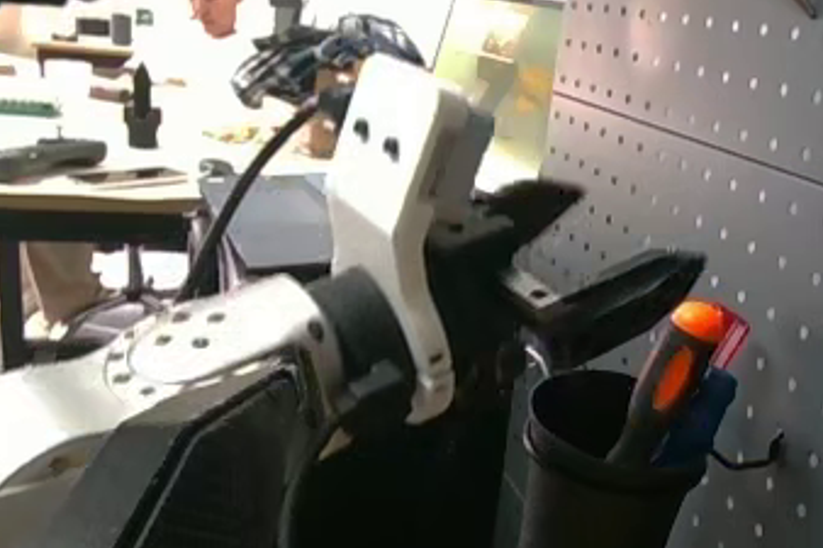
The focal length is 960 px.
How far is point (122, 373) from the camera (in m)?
0.279
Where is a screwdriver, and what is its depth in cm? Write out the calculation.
Pixel: (695, 330)
Edges: (625, 464), (710, 302)
Apparent size = √((710 - 625)² + (464 - 302)²) = 183 px
Physical size ≈ 7.7 cm
Distance from the camera = focal length · physical size / apparent size = 960 · 7.7 / 183 = 40.4 cm
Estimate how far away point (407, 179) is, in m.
0.285
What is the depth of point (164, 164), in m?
1.360
